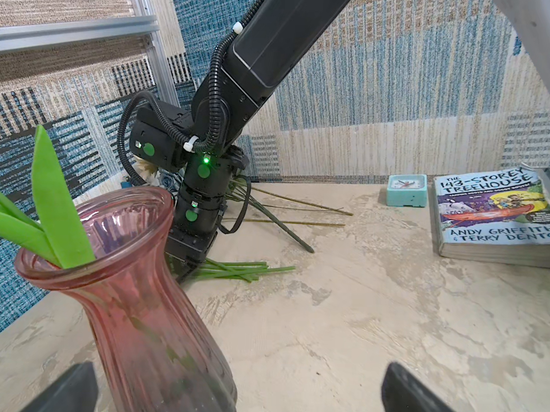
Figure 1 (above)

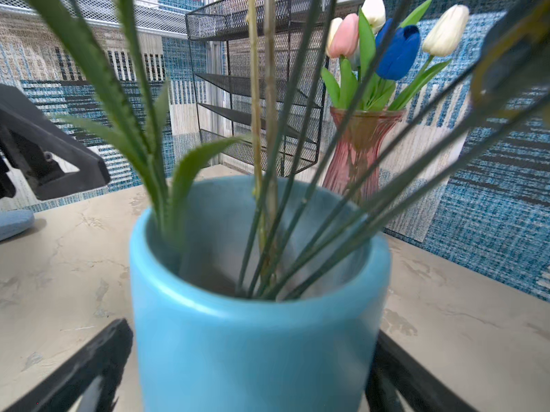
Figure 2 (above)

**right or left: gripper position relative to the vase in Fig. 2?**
left

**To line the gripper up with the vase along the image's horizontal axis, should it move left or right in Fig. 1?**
left

